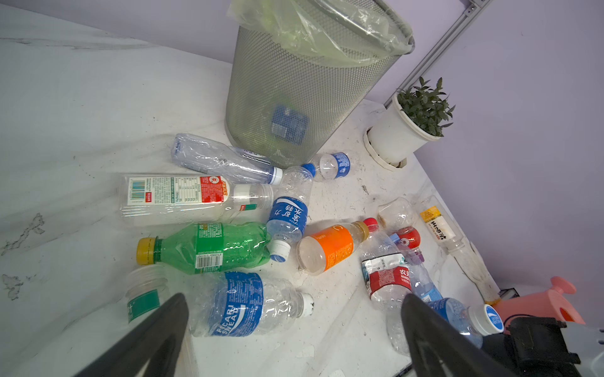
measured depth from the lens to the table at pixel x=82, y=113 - 33.7 cm
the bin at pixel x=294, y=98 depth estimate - 30.7 cm
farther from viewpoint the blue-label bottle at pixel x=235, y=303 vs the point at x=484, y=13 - the point at x=484, y=13
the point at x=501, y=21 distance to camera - 62.7 cm
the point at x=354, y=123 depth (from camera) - 70.8 cm
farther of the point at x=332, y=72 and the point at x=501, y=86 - the point at x=501, y=86
